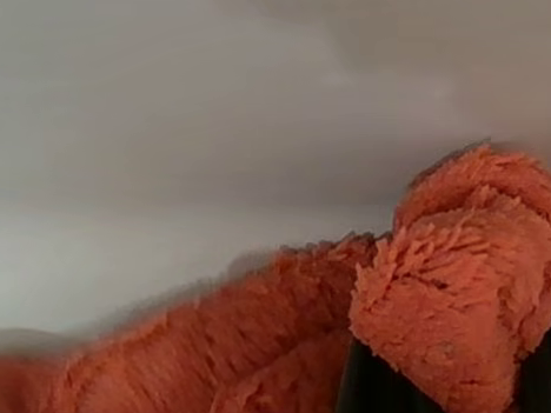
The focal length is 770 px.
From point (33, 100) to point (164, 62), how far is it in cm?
2.5

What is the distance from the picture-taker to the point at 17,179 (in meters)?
0.156

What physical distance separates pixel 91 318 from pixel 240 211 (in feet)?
0.125

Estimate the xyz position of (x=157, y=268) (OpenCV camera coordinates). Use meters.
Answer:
(-0.024, 0.013, 0.163)

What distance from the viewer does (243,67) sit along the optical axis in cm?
13.5

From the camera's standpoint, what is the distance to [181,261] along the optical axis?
16.3cm

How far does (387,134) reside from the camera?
0.148 m

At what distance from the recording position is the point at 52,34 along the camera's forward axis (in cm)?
13.2

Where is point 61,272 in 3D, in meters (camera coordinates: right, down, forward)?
(-0.042, 0.014, 0.163)

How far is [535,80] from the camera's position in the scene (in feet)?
0.443

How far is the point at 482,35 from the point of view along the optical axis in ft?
0.418

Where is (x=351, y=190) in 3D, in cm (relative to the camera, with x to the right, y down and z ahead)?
(1.6, -0.3, 15.6)

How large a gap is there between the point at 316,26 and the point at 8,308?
3.36 inches

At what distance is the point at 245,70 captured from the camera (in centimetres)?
13.6

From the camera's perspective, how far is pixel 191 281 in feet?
0.544

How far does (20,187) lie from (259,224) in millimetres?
46
